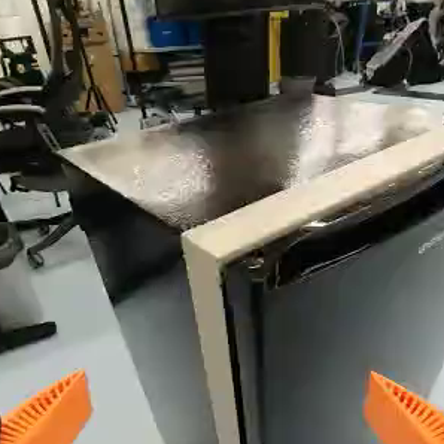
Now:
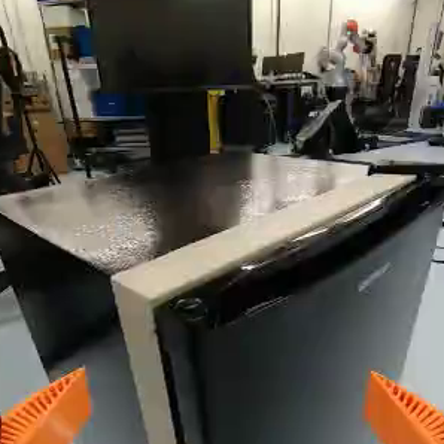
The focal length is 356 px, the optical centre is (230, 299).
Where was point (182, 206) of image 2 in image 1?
[244, 158]
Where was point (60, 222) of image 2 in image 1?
[128, 175]
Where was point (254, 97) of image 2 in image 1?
[321, 18]
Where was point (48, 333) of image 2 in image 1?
[116, 274]
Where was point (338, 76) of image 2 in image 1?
out of view
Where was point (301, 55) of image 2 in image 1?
out of view
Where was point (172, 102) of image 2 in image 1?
[230, 28]
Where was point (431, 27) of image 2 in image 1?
out of view
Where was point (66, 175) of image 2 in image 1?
[122, 113]
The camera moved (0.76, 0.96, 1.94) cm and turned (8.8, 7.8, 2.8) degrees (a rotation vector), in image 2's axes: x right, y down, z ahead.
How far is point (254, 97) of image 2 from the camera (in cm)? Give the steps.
Same point in image 1: (321, 18)
Lens distortion: small
Corrected for the turn = (321, 18) rotated by (-8.8, -7.8, -2.8) degrees = (254, 100)
Shift in y = 100 - 97 = 3 px, too small to triangulate
Depth ≈ 428.6 cm
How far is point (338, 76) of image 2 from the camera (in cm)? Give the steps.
Same point in image 1: out of view, so can't triangulate
Depth ≈ 531.3 cm
